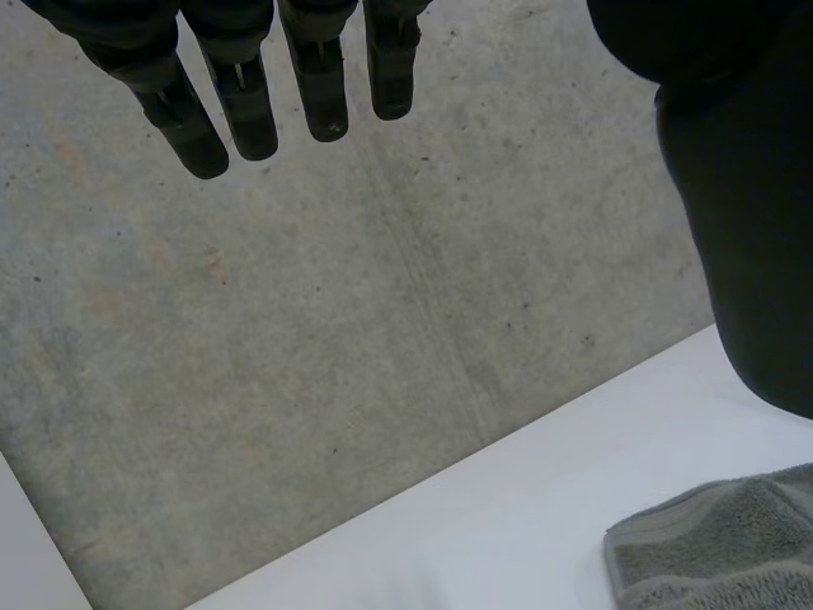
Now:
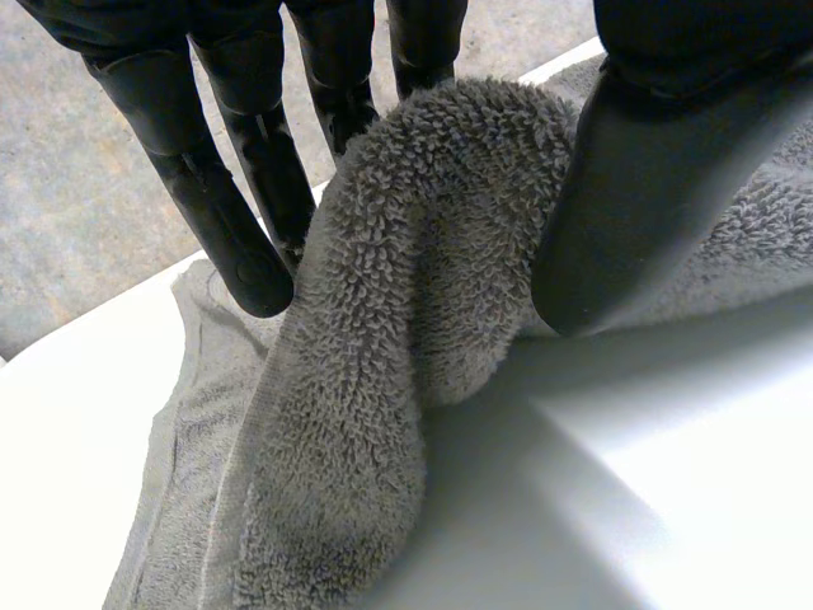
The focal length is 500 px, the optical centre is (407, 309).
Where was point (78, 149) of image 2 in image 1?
[224, 445]
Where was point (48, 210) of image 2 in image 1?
[188, 499]
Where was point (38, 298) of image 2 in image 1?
[161, 582]
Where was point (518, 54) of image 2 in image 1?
[633, 344]
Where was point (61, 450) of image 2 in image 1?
out of view
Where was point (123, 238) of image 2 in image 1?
[248, 524]
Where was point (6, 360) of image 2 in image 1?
out of view
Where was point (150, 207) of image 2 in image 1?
[277, 496]
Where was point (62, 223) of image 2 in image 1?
[198, 510]
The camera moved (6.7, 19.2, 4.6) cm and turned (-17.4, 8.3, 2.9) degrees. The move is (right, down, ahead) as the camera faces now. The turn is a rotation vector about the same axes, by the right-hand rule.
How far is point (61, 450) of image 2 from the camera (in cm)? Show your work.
Match in image 1: out of view, so can't triangulate
Estimated depth ≈ 35.5 cm
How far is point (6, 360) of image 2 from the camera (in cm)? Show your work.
Match in image 1: out of view, so can't triangulate
Estimated depth ≈ 64.7 cm
